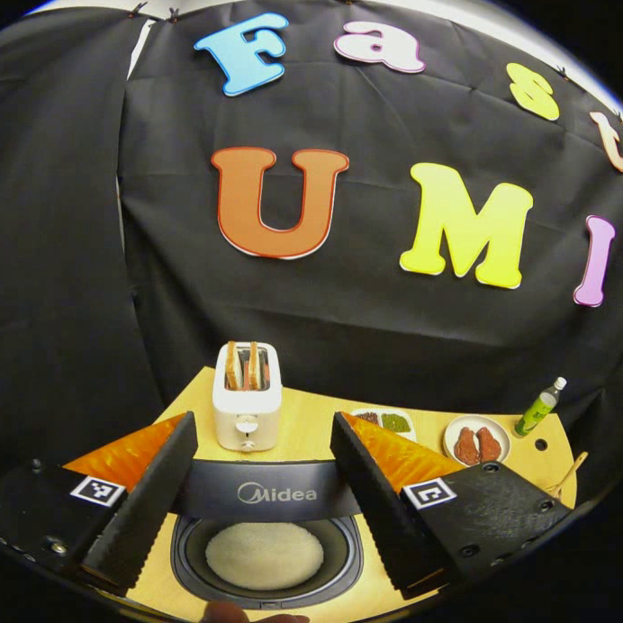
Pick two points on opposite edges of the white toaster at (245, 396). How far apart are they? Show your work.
Actual span: about 10.7 cm
Edge pixels: (212, 395), (281, 398)
Span in pixels = sqrt((281 - 212)^2 + (398 - 395)^2) = 69 px
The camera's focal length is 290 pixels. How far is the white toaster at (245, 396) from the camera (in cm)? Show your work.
Depth = focal length * actual span / span in pixels = 290 * 10.7 / 69 = 45.0 cm
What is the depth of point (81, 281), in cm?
57.7
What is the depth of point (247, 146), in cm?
57.5
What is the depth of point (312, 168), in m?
0.570
